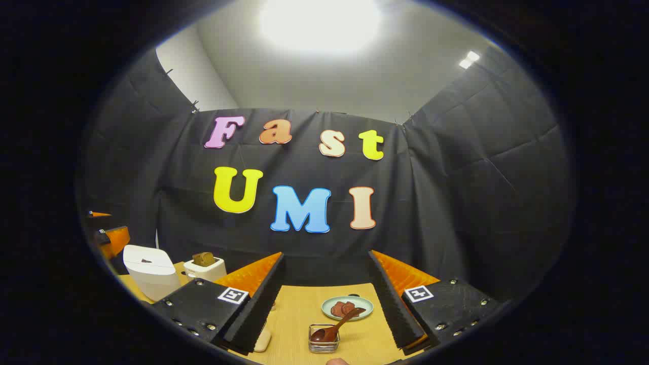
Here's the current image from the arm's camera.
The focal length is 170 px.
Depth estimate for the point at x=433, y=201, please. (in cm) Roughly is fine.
82 centimeters

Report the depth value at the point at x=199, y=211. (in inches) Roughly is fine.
33 inches

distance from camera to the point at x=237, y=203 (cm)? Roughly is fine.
92 centimeters

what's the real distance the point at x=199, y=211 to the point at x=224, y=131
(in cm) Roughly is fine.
69 centimeters

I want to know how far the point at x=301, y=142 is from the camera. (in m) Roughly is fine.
1.12 meters

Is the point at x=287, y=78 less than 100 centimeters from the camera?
no

